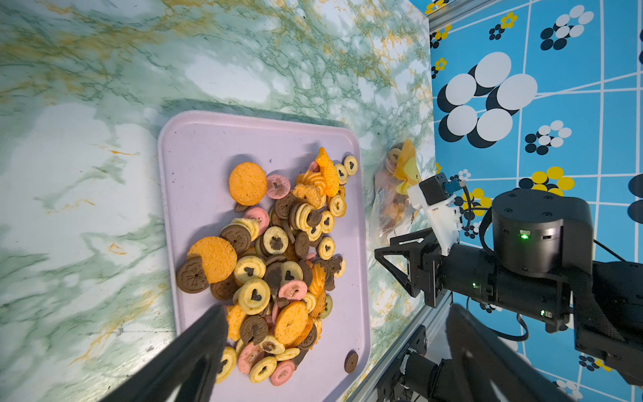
distance pixel (89, 258) and pixel (509, 383)
Measure in cm.
Answer:
25.6 cm.
distance pixel (546, 239) and pixel (309, 128)
Measure in cm.
Answer:
27.2 cm.
distance pixel (291, 40) and pixel (376, 293)
Measure in cm.
Answer:
42.5 cm.
